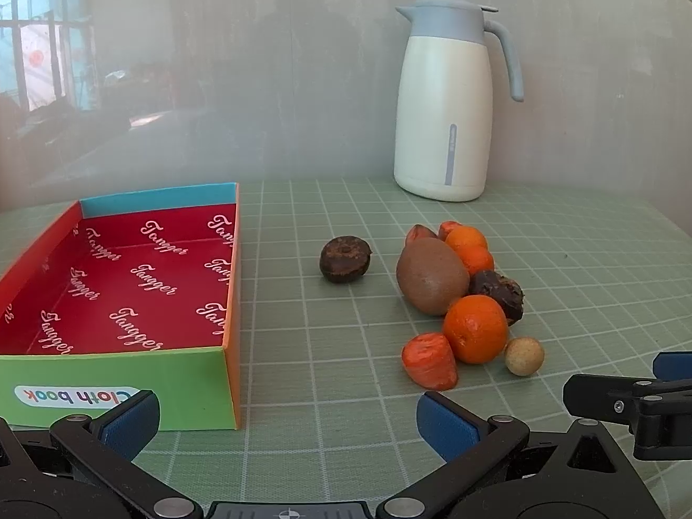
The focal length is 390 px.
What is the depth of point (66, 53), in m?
0.45
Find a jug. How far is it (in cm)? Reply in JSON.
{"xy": [443, 124], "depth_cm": 41.1}
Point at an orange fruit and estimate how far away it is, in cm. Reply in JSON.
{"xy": [475, 329], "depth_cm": 21.2}
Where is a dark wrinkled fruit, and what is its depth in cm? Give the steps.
Location: (346, 255)
Edge pixels: (320, 255), (369, 263)
Size in the image = √((369 - 320)² + (263 - 255)²) = 50 px
Actual size ≈ 3.9 cm
Depth = focal length × actual size / size in the image = 390 × 3.9 / 50 = 30.4 cm
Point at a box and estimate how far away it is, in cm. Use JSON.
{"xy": [121, 300], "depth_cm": 29.6}
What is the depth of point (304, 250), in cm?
36.4
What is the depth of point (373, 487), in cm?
16.4
